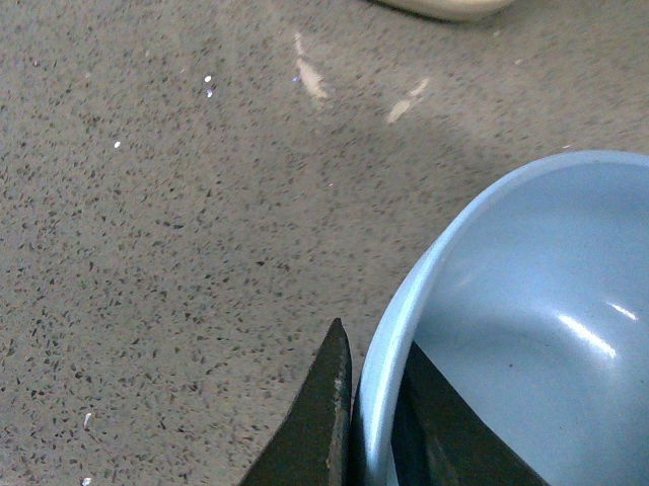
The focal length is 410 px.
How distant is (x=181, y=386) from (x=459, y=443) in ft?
0.41

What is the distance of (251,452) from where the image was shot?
0.502 feet

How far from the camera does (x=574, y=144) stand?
214 millimetres

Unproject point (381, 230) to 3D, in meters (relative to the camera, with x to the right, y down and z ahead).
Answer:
(0.026, -0.009, 0.187)

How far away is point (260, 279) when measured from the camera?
0.571ft

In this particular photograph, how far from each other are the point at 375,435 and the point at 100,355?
0.13 meters

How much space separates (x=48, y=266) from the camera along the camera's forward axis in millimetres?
168

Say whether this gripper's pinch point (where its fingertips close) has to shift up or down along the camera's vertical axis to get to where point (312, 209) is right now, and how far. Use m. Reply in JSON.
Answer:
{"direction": "up", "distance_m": 0.040}

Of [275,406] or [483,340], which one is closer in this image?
[483,340]

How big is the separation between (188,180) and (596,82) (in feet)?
0.76

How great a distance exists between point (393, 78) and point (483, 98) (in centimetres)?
5.0

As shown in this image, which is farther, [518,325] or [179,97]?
[179,97]

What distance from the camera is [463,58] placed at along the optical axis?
22.6cm

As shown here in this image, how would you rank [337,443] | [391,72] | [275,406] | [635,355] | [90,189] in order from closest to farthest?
1. [337,443]
2. [635,355]
3. [275,406]
4. [90,189]
5. [391,72]

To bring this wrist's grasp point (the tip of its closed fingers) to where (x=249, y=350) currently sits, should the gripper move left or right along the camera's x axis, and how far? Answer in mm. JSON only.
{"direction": "left", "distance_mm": 39}

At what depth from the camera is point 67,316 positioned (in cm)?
16.2

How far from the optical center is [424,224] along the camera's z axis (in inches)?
7.49

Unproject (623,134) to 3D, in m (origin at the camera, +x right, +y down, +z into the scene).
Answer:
(0.163, -0.063, 0.219)

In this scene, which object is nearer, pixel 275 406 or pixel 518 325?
pixel 518 325

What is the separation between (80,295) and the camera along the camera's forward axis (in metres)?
0.17

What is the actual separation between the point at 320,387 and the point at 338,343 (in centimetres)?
1.4

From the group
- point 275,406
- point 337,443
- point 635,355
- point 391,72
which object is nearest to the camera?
point 337,443

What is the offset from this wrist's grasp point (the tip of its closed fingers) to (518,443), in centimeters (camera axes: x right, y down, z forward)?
(5.2, 3.9, 2.3)

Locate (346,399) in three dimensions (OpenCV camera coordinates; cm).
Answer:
(0.4, 2.6, 7.1)

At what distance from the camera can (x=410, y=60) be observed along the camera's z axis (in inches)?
8.71

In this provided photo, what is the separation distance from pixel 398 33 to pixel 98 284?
20.1 cm

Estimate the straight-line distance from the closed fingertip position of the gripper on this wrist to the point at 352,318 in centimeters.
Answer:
7.1
